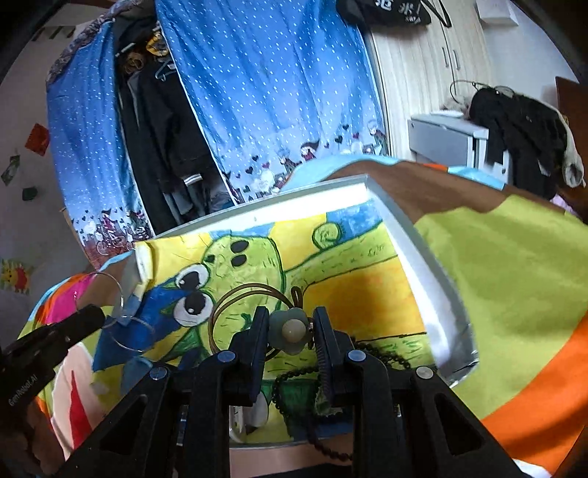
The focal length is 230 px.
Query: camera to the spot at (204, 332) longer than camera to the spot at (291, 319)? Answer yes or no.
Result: yes
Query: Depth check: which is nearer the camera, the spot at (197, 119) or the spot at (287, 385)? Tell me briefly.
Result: The spot at (287, 385).
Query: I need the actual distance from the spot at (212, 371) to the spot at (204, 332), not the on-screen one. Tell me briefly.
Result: 0.159 meters or so.
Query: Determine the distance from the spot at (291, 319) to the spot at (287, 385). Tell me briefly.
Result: Roughly 0.091 meters in a straight line.
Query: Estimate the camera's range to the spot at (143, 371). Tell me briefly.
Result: 0.153 meters.
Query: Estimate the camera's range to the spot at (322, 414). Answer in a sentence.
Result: It's 0.132 meters away.
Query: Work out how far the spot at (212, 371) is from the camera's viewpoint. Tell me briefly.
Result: 0.069 meters from the camera.
